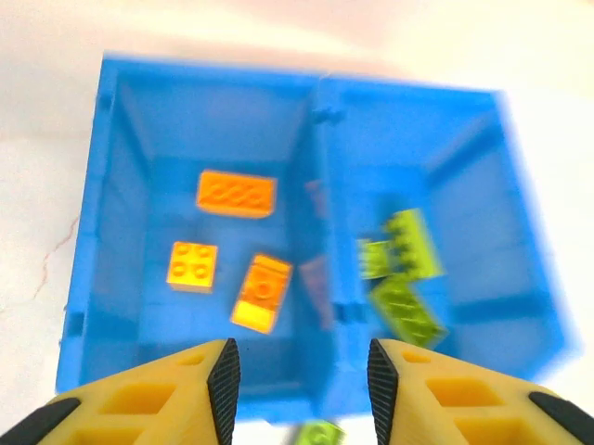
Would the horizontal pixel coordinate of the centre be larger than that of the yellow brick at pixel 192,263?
yes

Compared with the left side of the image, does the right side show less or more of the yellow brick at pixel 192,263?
less

